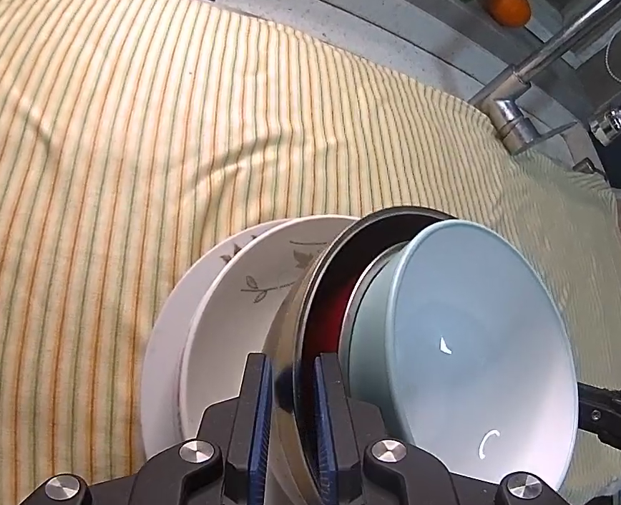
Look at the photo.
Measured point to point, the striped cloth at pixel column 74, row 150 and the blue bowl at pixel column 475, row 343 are 9 inches apart.
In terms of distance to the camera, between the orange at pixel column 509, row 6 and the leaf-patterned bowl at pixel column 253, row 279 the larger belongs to the orange.
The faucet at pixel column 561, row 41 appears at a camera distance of 15 inches.
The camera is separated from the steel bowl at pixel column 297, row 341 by 5 inches.
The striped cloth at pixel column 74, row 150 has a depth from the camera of 8 inches.
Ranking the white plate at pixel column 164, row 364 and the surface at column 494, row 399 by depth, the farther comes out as the white plate at pixel column 164, row 364.
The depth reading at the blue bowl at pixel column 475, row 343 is 6 inches.
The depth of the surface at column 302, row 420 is 4 inches.
